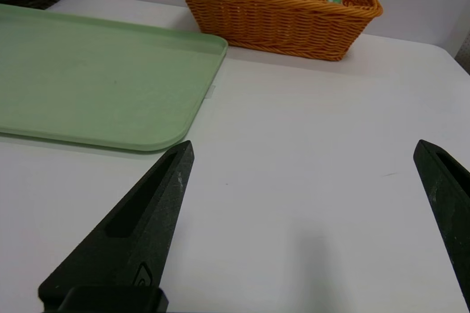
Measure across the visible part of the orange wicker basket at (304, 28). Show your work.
Physical span ~ 23.8 cm
Edge pixels: (201, 30), (362, 30)
Span in pixels = 362 - 201 = 161 px
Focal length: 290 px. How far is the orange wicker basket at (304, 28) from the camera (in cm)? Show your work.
Depth = focal length * physical span / span in pixels = 290 * 23.8 / 161 = 42.9 cm
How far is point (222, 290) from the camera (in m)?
0.178
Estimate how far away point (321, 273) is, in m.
0.194
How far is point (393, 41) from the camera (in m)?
0.563
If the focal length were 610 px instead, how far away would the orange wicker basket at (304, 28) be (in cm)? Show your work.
Depth = focal length * physical span / span in pixels = 610 * 23.8 / 161 = 90.2 cm
